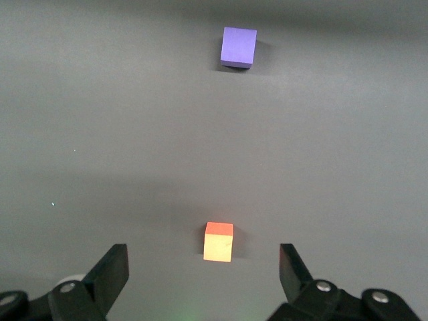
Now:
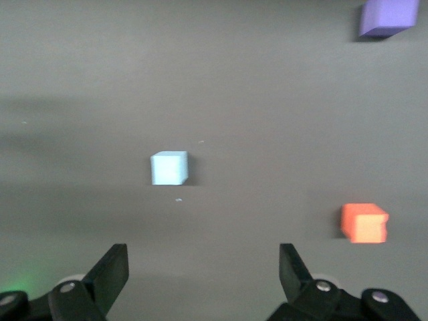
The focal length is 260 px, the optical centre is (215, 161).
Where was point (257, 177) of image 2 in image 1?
[127, 188]
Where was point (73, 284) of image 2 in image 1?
on the gripper
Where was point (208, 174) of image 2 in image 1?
[82, 181]
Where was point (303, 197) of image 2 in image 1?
[169, 211]
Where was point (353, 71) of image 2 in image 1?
[215, 97]
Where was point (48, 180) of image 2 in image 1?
out of view
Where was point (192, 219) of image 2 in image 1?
[67, 222]
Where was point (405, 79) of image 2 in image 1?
[262, 110]
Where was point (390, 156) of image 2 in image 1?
[249, 180]
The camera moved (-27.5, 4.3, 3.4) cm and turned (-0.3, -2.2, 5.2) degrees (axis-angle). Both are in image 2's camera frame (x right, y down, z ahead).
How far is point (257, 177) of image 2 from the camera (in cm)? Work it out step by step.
In image 1: (127, 188)
Lens distortion: small
Without the rotation = (127, 188) rotated by (0.3, 2.2, -5.2) degrees = (141, 194)
Disparity in x = 141 - 257 = -116 px
Pixels from centre = 141 - 215 = -74 px
Depth = (focal length * move right - pixels from centre * move ahead) / disparity = (260 * (-27.5) - (-74) * 3.4) / (-116) = (-7150 - (-251.6)) / (-116) = -6898.4 / (-116) = 59.5 cm
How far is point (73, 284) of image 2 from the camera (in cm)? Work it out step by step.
In image 1: it moves with the camera, so can't triangulate
Estimated depth ~ 10.5 cm
